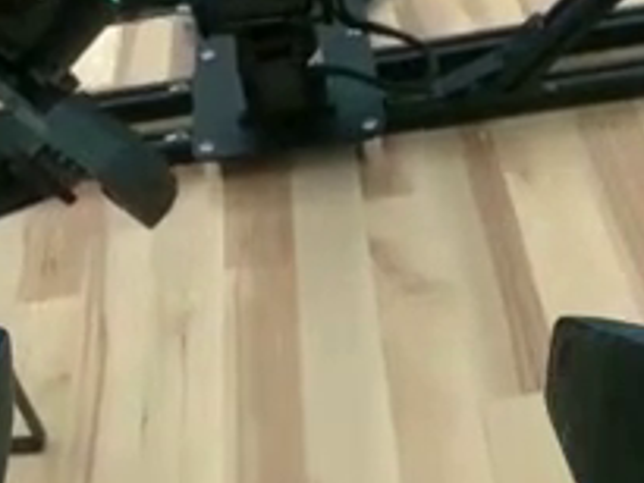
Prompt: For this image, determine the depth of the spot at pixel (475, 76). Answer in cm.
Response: Approximately 68.8 cm.

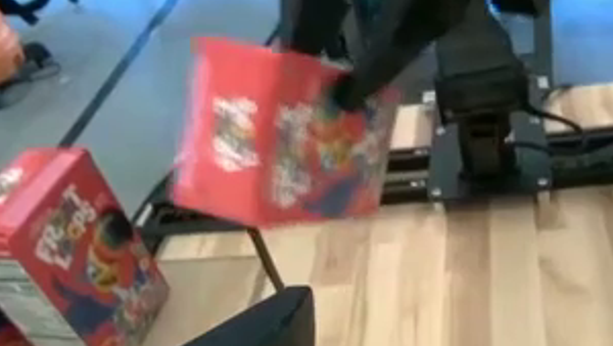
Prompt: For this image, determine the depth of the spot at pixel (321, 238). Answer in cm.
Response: Approximately 70.3 cm.

